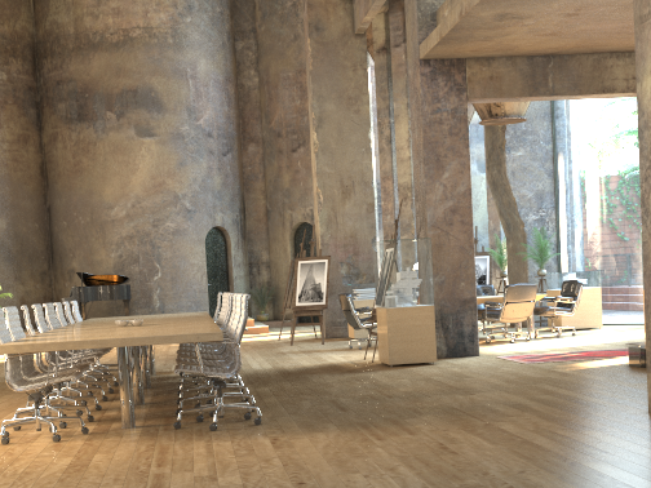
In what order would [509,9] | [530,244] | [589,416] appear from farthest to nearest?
[530,244] > [509,9] > [589,416]

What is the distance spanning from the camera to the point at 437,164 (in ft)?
48.6

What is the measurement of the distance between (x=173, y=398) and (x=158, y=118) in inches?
681

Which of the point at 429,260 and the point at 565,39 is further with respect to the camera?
the point at 429,260

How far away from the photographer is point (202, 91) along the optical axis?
93.4 ft

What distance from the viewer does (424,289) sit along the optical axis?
163 feet

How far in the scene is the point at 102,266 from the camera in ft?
90.9

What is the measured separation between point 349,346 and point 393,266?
111ft

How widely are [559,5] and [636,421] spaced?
19.3 feet

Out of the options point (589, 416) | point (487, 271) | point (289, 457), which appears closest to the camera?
point (289, 457)

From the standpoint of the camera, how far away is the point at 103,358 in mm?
19193

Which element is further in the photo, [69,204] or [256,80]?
[256,80]

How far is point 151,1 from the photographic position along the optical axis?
1099 inches

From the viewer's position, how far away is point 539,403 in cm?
914

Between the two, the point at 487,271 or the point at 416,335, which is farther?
the point at 487,271

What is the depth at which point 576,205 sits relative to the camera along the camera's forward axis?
32.4 metres

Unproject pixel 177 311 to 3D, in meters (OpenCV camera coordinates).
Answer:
(-3.62, 1.67, 27.72)

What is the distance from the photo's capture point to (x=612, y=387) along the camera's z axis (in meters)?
10.0

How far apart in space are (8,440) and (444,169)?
26.0 ft

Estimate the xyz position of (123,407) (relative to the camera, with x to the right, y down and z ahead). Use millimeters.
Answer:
(-1620, 1309, 9004)

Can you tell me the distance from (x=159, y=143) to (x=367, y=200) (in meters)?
7.89

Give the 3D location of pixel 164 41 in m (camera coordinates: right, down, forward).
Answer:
(-3.88, -4.82, 27.98)

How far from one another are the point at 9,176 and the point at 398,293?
10.0 m
